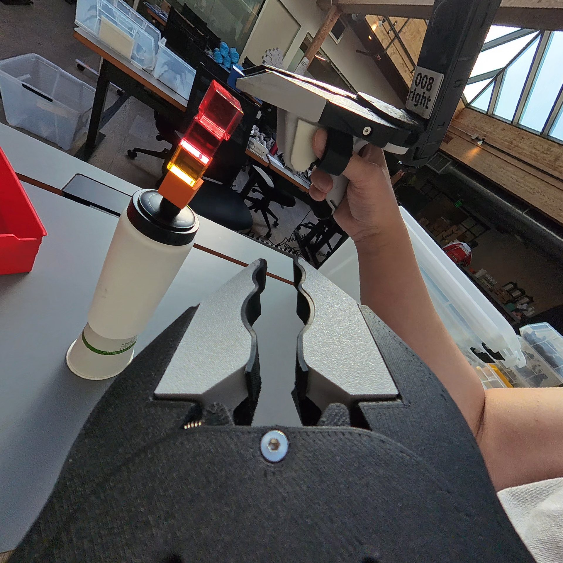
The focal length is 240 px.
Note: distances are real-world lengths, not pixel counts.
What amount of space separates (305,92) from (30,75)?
2586 millimetres

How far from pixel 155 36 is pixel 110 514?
7.947 ft

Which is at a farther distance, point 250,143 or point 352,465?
point 250,143

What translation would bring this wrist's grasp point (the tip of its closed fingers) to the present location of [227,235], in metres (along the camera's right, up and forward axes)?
(-0.194, 0.154, 0.701)

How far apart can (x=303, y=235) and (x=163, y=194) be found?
330.3cm

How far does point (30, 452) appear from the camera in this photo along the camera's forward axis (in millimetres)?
287

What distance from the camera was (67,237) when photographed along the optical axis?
48.4 cm

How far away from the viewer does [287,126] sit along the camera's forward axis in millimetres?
189

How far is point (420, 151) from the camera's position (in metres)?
0.23

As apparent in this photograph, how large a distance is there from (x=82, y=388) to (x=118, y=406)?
1.335ft

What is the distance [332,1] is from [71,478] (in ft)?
25.12

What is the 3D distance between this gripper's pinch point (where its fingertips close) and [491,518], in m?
0.13

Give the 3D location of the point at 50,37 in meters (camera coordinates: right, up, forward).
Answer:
(-2.546, 2.695, 2.605)

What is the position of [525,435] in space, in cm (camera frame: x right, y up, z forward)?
(25.6, -16.1, 24.7)

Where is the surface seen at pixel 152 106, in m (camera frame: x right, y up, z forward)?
(-0.808, 1.101, 1.484)

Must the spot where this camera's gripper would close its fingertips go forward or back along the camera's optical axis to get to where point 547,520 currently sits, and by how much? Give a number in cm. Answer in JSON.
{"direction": "forward", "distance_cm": 5.9}

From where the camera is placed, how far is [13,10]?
2.47 m

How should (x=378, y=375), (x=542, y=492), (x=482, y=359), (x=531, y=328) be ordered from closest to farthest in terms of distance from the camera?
(x=378, y=375) → (x=542, y=492) → (x=482, y=359) → (x=531, y=328)

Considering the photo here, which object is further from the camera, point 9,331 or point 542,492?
point 9,331

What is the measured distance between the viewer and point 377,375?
2.69 inches

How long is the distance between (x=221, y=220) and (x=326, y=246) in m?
2.46

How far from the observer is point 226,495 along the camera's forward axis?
0.04 m

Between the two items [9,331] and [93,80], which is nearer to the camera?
[9,331]

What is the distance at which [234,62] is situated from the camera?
3311mm

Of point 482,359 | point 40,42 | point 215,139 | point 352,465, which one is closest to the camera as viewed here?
point 352,465

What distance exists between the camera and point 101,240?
0.53 m

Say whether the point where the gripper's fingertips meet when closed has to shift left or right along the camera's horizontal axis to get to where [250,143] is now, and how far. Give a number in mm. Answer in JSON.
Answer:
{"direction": "left", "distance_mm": 230}
